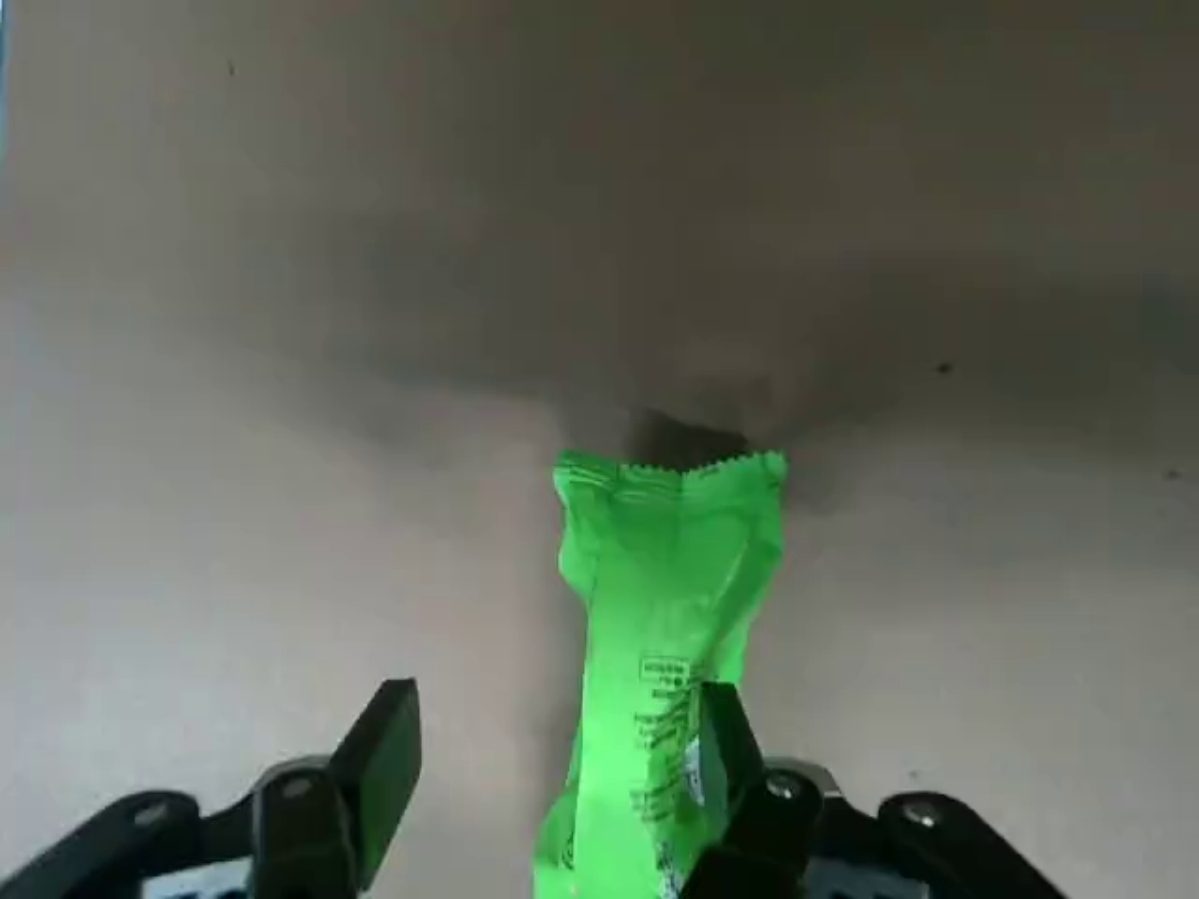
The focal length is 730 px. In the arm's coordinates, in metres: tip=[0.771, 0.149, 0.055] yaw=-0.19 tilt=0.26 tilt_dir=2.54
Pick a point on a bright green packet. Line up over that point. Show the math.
Bright green packet: at (671, 553)
Going straight down, the gripper lands at: (609, 649)
Offset right in the picture ≈ 0.025 m
Offset up in the picture ≈ 0.034 m
Picture right, in the arm's axes = (cos(yaw), sin(yaw)) = (cos(-0.19), sin(-0.19)) = (0.982, -0.189)
Picture up, in the arm's axes = (-sin(yaw), cos(yaw)) = (0.189, 0.982)
Move = offset right × picture right + offset up × picture up = 0.025 × (0.982, -0.189) + 0.034 × (0.189, 0.982) = (0.031, 0.029) m
Target = tip + move = (0.771, 0.149) + (0.031, 0.029) = (0.802, 0.178) m
Distance to move = √(0.031² + 0.029²) = 0.042 m
Lined up before moving (within 0.02 m)? 0.042 ≥ 0.02, so no
